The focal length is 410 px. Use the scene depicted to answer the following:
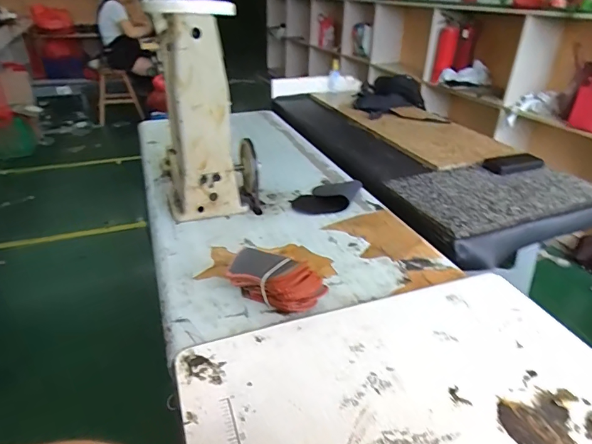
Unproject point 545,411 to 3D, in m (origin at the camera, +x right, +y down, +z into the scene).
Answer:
(0.291, 0.221, 0.478)

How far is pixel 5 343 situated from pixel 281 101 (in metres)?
1.555

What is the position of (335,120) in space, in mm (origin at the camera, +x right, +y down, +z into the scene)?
(160, -411, 1651)

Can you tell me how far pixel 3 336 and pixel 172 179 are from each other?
1228 millimetres

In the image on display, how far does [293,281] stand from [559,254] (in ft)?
6.987

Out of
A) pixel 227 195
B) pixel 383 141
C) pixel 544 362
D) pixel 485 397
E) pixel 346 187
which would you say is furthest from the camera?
pixel 383 141

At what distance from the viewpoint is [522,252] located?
1769 mm

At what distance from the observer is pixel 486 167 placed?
1156 mm

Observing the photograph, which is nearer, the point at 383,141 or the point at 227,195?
the point at 227,195

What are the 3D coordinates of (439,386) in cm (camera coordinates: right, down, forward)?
(17.7, 20.2, 50.3)

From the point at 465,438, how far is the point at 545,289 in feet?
6.570

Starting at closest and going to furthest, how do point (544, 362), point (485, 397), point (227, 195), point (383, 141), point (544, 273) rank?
point (485, 397), point (544, 362), point (227, 195), point (383, 141), point (544, 273)

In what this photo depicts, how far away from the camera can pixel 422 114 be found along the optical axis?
162.3cm

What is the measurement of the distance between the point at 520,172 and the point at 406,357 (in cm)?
80.6

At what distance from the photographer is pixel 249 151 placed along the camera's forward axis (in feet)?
3.008

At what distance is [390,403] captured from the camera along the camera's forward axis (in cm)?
48.0

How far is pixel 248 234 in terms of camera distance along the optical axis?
0.839m

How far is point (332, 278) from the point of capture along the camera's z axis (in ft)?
2.345

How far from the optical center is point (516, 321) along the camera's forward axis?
1.975 feet

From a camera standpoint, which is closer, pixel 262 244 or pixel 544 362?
pixel 544 362

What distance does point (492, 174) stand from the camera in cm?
112.5

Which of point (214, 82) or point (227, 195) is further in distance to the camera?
point (227, 195)

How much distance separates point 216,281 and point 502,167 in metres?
0.858
